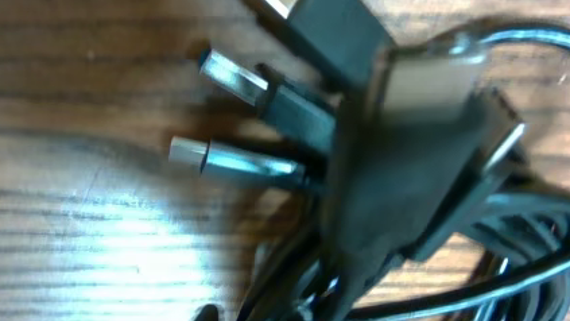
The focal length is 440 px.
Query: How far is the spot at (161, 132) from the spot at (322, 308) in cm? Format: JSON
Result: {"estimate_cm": 5.6}
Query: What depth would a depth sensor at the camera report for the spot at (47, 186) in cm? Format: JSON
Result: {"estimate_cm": 9.1}
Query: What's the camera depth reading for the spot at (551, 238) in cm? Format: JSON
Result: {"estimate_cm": 11.4}
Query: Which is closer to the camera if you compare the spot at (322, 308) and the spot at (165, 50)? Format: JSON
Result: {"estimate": "spot at (165, 50)"}
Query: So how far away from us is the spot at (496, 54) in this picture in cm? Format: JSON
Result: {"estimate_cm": 10.4}
